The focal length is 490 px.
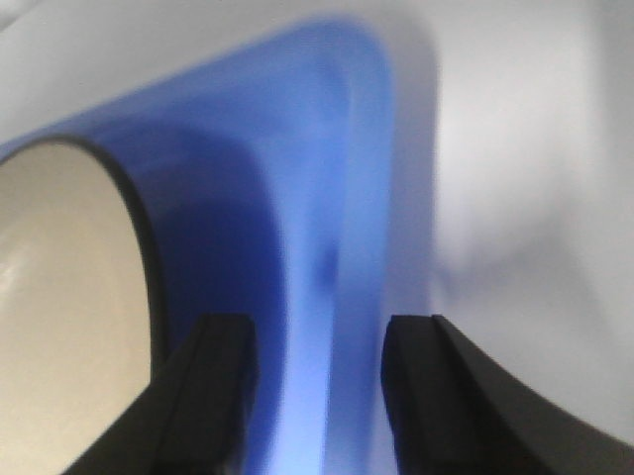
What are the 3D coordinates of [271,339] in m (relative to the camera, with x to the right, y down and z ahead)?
(-0.016, 0.043, 0.175)

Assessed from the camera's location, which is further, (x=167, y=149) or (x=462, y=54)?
(x=167, y=149)

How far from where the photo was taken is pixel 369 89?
0.499 feet

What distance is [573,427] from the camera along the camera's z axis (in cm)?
6.7

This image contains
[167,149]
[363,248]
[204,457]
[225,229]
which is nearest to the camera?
[204,457]

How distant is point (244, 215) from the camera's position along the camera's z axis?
0.641 feet

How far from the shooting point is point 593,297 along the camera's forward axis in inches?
5.53

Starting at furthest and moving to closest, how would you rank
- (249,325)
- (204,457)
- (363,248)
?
1. (363,248)
2. (249,325)
3. (204,457)

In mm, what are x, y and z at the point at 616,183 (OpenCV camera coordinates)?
(87, -11, 144)

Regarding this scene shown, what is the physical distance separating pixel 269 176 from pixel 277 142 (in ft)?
0.04

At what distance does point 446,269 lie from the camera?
15.9 centimetres

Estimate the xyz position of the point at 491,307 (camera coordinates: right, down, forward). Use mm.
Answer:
(54, 27, 151)

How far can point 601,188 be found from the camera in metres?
0.15

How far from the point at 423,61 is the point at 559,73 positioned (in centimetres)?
4.6

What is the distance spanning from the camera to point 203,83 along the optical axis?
0.686ft

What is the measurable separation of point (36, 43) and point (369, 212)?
29.4 cm

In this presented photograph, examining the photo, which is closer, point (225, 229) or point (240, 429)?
point (240, 429)

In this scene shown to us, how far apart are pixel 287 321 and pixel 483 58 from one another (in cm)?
11.4

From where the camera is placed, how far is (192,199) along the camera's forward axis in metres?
0.21

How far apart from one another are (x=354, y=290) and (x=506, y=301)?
0.05 metres

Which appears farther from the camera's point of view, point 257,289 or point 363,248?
point 257,289

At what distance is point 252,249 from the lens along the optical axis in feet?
0.62

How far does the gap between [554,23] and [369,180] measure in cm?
8.0
